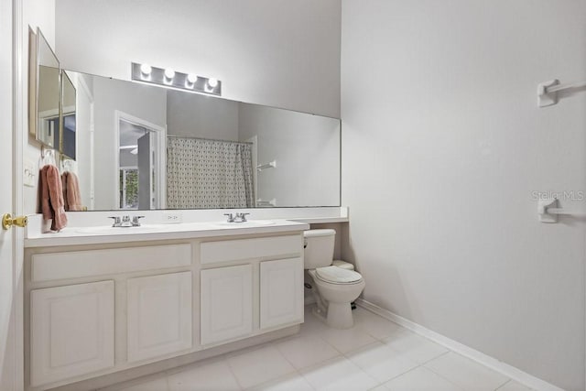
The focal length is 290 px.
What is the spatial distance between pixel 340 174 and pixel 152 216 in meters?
1.70

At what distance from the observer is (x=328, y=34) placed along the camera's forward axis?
2.81 m

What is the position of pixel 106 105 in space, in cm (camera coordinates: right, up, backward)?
(-123, 59, -189)

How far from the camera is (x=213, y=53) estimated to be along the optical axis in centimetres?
226

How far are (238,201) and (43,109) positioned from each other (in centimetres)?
131

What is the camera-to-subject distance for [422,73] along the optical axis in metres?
2.08

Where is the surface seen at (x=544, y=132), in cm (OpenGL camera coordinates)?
(129, 32, -147)

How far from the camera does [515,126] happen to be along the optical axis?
158 cm

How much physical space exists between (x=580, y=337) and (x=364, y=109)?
2020mm

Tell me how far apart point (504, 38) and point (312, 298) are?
2.36m

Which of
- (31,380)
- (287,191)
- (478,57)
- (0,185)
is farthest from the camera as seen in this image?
(287,191)

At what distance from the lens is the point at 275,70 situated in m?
2.54

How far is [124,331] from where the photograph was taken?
1473 mm

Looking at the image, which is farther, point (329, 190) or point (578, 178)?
point (329, 190)

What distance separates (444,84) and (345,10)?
1.46m

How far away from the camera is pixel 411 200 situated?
215cm

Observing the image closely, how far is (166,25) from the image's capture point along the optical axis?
2.08 metres

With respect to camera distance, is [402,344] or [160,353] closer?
[160,353]

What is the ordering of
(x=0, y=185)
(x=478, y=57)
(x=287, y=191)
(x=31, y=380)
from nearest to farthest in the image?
(x=0, y=185)
(x=31, y=380)
(x=478, y=57)
(x=287, y=191)

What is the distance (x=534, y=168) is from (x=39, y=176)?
254cm

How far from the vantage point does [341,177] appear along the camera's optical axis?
282 cm

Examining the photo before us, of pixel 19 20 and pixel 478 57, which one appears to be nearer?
pixel 19 20

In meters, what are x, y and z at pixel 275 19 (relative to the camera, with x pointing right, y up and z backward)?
(-0.16, 1.56, -2.55)
